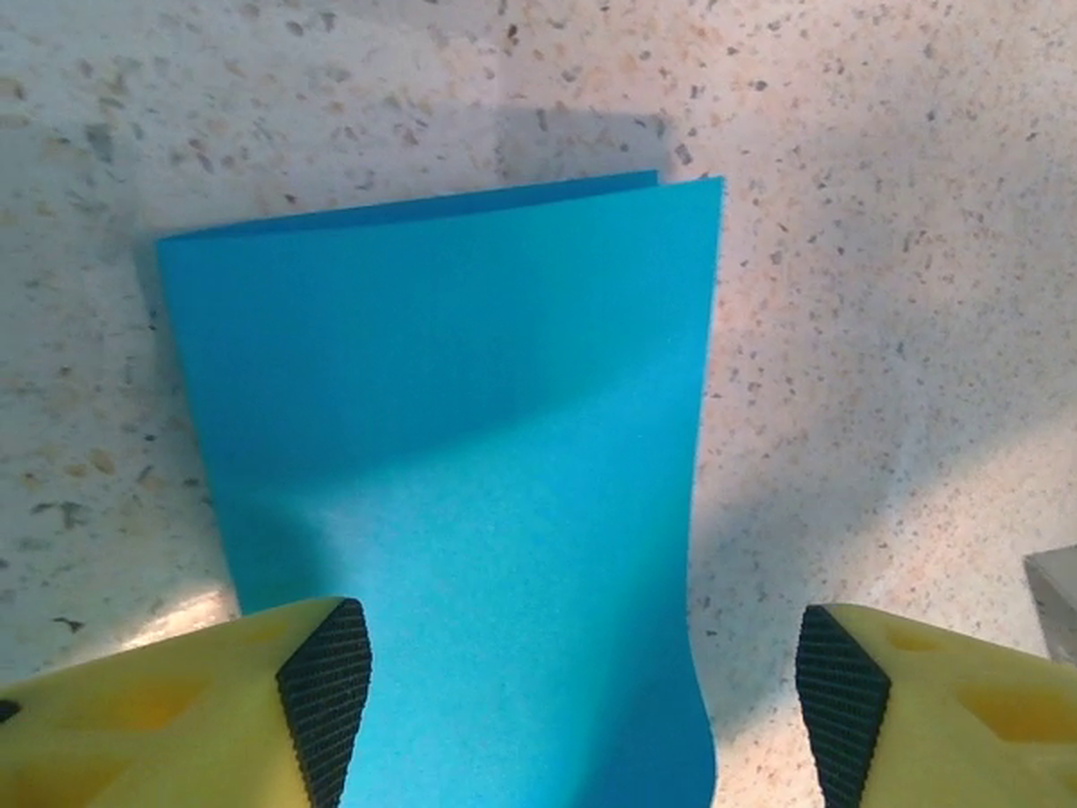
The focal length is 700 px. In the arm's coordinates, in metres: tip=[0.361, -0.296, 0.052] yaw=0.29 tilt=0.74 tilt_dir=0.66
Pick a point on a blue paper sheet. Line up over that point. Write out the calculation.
Blue paper sheet: pixel (443, 391)
Going straight down, the gripper lands at: (440, 534)
Offset right in the image ≈ 0.002 m
Offset up in the image ≈ 0.025 m
Image right, in the arm's axes = (cos(yaw), sin(yaw)) = (cos(0.29), sin(0.29)) = (0.958, 0.286)
Image up, in the arm's axes = (-sin(yaw), cos(yaw)) = (-0.286, 0.958)
Move = offset right * image right + offset up * image up = 0.002 * (0.958, 0.286) + 0.025 * (-0.286, 0.958) = (-0.005, 0.025) m
Target = tip + move = (0.361, -0.296) + (-0.005, 0.025) = (0.356, -0.271) m
Length of the move = sqrt((-0.005)^2 + 0.025^2) = 0.025 m
Lined up already (within 0.02 m)? 0.025 >= 0.02, so no
